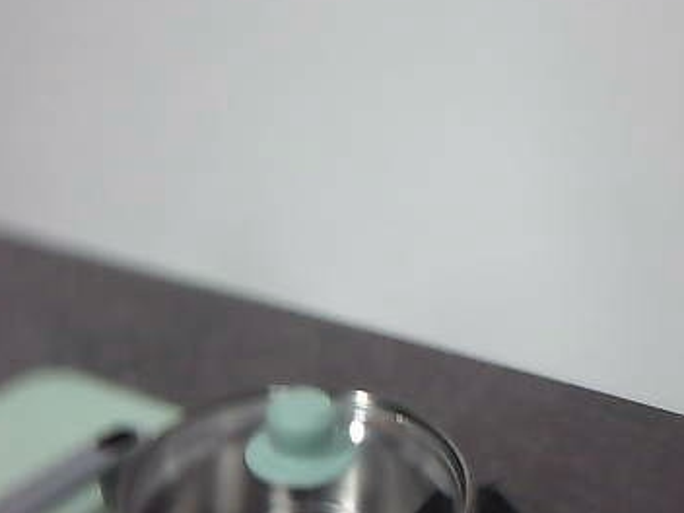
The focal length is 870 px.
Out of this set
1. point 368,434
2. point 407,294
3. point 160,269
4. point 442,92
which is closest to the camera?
point 368,434

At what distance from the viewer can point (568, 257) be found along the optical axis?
73.9 cm

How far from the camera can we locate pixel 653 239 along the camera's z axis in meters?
0.69

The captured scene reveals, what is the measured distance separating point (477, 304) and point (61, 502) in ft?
1.50

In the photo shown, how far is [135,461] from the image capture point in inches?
16.07

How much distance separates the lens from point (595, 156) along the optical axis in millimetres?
698

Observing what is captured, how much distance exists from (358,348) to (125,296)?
0.825 ft

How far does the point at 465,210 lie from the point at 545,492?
0.875ft

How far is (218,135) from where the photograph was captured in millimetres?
879

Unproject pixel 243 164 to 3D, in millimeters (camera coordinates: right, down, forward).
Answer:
(-93, -89, 877)

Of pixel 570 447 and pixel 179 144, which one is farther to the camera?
pixel 179 144

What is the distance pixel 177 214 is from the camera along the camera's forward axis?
0.94 metres

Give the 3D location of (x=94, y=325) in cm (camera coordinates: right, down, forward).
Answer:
(-22.8, 6.6, 85.6)

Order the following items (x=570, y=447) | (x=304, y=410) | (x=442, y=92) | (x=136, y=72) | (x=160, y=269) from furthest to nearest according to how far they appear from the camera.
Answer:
(x=160, y=269) → (x=136, y=72) → (x=442, y=92) → (x=570, y=447) → (x=304, y=410)

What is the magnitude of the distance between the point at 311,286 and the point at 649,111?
37.8 centimetres

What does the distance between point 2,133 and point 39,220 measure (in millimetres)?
100

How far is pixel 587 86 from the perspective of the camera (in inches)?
26.83

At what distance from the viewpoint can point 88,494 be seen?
46.3 centimetres

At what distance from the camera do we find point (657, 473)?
2.102 feet

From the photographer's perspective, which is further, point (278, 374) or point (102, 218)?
point (102, 218)

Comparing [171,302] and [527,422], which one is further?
[171,302]

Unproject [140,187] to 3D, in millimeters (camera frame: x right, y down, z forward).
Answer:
(-205, -70, 952)

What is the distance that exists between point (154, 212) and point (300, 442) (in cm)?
60.7
